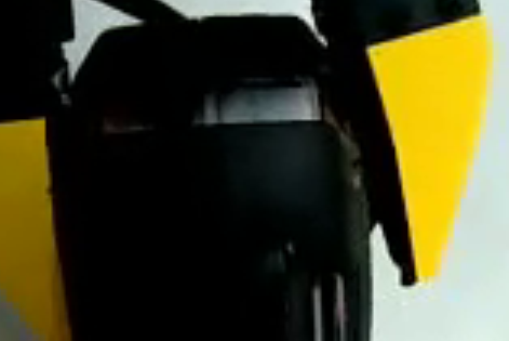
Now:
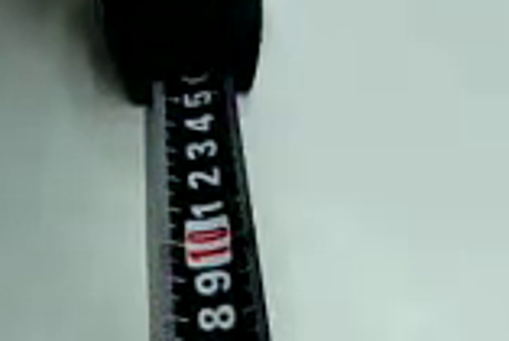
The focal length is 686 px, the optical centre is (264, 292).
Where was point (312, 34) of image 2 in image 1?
out of view
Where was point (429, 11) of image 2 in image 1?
out of view
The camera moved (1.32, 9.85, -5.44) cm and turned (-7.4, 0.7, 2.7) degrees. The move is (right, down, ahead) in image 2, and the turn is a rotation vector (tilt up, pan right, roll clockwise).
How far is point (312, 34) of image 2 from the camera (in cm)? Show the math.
Same point in image 1: out of view, so can't triangulate
Estimated depth ≈ 21.6 cm
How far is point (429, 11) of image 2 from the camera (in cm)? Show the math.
Same point in image 1: out of view, so can't triangulate
Estimated depth ≈ 22.1 cm
